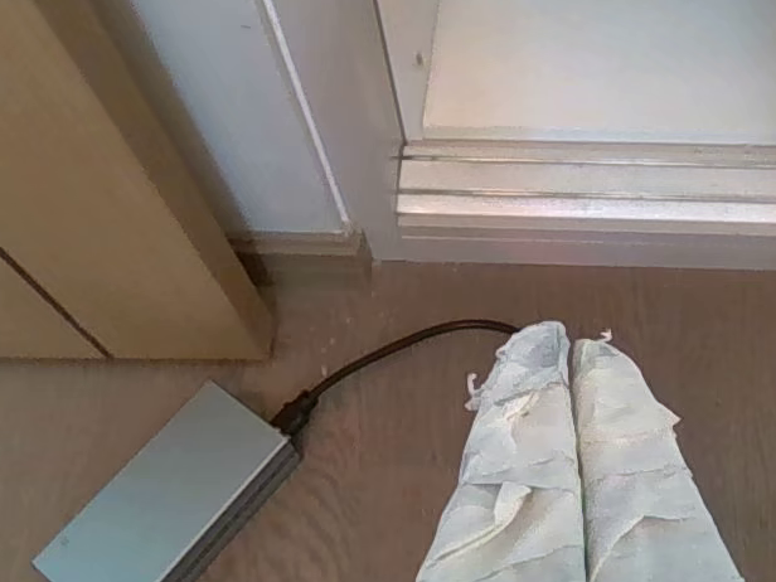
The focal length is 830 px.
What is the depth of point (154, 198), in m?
0.552
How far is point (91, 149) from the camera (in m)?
0.507
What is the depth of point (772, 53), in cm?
85.3
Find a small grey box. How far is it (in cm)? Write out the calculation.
Location: (132, 549)
Endpoints: (123, 467), (215, 555)
Apparent span = sqrt((215 - 123)**2 + (555 - 467)**2) = 127 px
Physical span ~ 11.0 cm
Distance = focal length * physical span / apparent span = 830 * 11.0 / 127 = 71.9 cm
